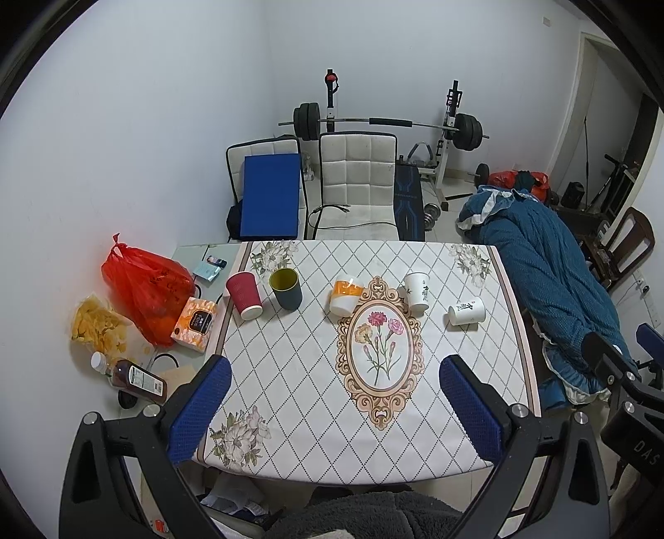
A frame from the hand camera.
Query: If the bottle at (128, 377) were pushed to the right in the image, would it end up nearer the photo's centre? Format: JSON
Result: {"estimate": "yes"}
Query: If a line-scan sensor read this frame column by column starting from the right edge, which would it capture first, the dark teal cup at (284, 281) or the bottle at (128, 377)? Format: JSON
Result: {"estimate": "the dark teal cup"}
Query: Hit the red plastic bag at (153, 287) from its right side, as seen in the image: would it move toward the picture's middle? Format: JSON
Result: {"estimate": "no"}
